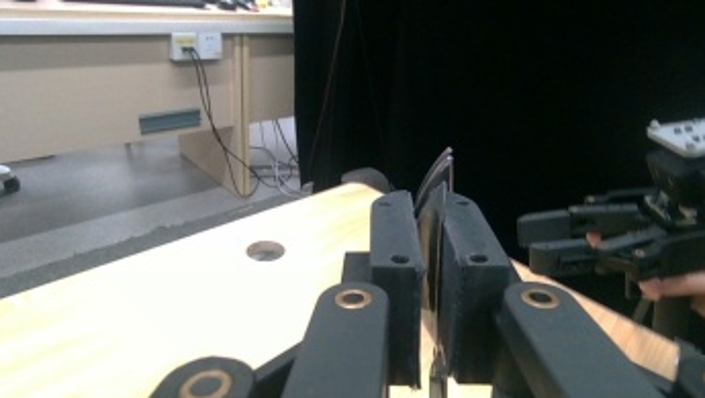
From the camera, how far is pixel <520, 54>? (Unit: inches) A rough figure will do. Number only. 47
Let me check the distance from pixel <129, 52> to pixel <227, 274>. (Unit: inches) A rough figure will do. Number only. 44
What's the depth to pixel <90, 313>? (Unit: inches) A rough figure will do. Number only. 18
Along the viewing direction, how far away is pixel <129, 52>? (Unit: inches) A rough figure will do. Number only. 54
How far is pixel <571, 13> from me, looking through this camera? (Unit: inches) A rough figure will do. Number only. 42
Assess if pixel <107, 199> is at a larger distance from the camera than pixel <227, 274>. yes
Please determine how far apart pixel <571, 13> and pixel <546, 113> are. (Unit: inches) A rough figure will do. Number only. 10
How much distance separates the camera from pixel <546, 113>? (Unit: inches) A rough figure will do. Number only. 46
